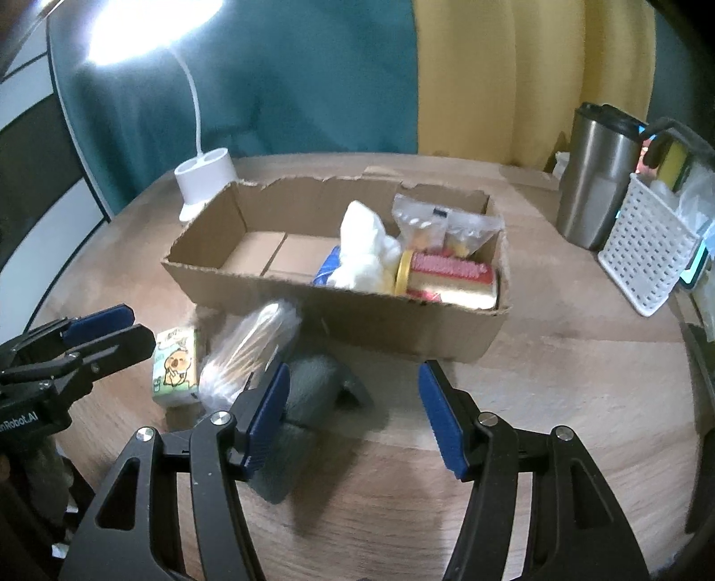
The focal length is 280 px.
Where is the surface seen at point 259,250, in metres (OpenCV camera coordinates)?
(-0.099, -0.044, 0.273)

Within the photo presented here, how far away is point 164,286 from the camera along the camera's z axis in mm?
263

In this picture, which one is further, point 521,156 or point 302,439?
point 521,156

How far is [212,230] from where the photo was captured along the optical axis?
9.59 inches

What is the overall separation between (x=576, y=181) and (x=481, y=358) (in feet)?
0.746

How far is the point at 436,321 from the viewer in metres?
0.146

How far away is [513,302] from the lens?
209mm

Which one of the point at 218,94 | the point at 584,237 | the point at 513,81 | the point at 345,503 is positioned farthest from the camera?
the point at 218,94

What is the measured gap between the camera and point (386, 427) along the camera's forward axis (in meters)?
0.158

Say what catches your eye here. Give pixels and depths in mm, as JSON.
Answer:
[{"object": "cardboard box", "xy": [340, 309], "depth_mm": 160}]

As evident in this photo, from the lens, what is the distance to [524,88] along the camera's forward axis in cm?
26.9

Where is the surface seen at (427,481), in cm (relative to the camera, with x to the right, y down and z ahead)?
(4.3, 11.2, 13.2)

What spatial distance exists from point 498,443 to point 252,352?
126 mm

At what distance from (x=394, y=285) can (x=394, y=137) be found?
36.3cm

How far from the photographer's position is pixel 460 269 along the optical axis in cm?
15.8

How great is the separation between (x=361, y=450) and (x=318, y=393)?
0.155ft

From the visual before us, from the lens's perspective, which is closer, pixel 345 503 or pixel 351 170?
pixel 345 503

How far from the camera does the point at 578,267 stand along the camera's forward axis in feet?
0.738
